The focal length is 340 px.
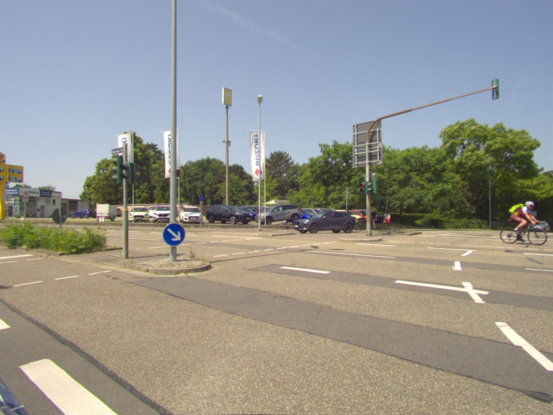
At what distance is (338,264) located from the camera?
9240 mm

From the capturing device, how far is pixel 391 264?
926 centimetres

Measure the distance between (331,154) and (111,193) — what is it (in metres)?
51.4

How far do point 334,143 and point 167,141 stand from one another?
1454 cm

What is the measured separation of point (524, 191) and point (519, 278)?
2565 inches

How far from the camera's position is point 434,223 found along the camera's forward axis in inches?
1801

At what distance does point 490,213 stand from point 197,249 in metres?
52.9

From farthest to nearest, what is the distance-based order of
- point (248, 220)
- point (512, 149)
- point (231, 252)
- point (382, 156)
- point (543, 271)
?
point (512, 149)
point (248, 220)
point (382, 156)
point (231, 252)
point (543, 271)

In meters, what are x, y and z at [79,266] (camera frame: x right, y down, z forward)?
(-5.44, 1.59, 9.31)

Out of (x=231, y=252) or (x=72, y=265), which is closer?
(x=72, y=265)

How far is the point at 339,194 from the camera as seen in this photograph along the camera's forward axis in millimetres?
29986

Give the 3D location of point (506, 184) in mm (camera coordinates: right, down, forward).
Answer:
(37532, -3624, 57963)

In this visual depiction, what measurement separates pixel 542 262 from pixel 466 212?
47928 mm

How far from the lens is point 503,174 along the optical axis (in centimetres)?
5830

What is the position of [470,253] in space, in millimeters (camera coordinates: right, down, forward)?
(6275, 1460, 11479)

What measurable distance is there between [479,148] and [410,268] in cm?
6051

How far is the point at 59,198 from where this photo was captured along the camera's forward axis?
2402 inches

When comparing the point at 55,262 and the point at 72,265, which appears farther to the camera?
the point at 55,262

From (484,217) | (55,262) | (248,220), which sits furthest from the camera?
(484,217)

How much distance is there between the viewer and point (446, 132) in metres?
55.6

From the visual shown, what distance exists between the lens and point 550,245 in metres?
14.3

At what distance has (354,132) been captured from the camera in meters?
19.7

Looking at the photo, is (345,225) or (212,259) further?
(345,225)
